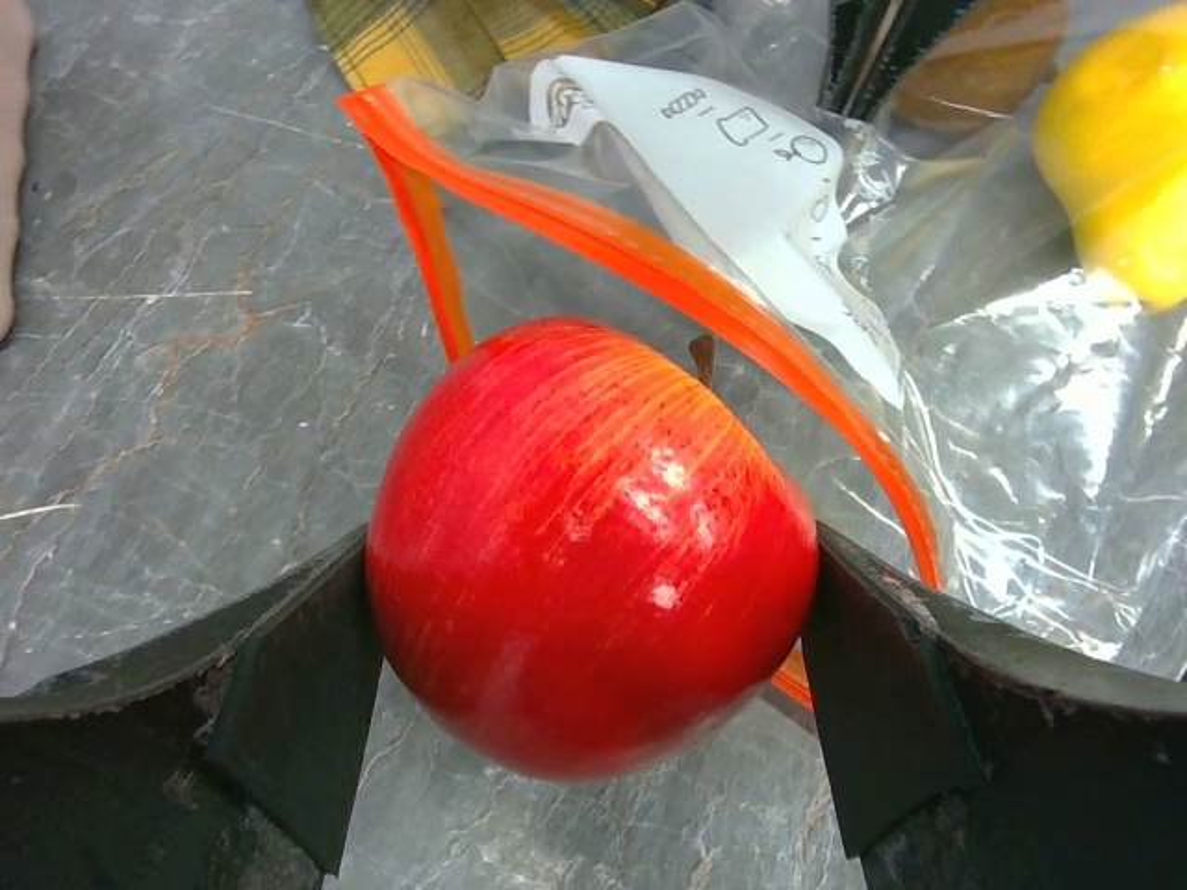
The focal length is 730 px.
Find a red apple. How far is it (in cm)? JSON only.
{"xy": [590, 551], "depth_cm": 10.1}
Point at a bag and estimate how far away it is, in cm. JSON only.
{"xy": [967, 399], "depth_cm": 23.2}
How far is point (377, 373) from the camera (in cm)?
24.2
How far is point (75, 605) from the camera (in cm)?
21.9
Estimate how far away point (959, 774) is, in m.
0.080
